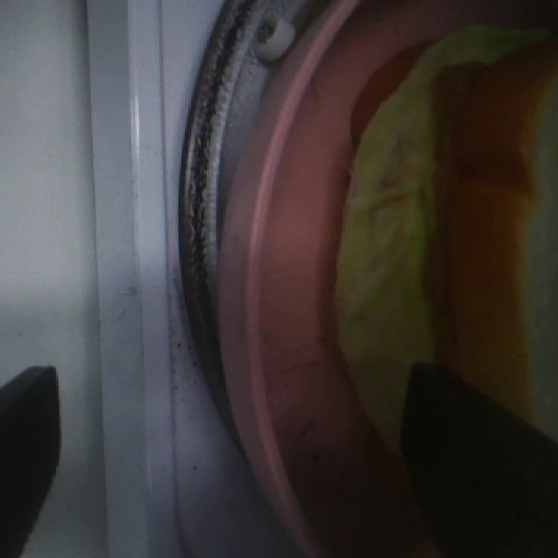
What's the remaining forward stroke to the sandwich at column 465, row 233? Roughly is fine.
Answer:
The sandwich at column 465, row 233: 5 centimeters.
Please say if the sandwich at column 465, row 233 is on the left or right of the tool.
Answer:
Right, judging by the image.
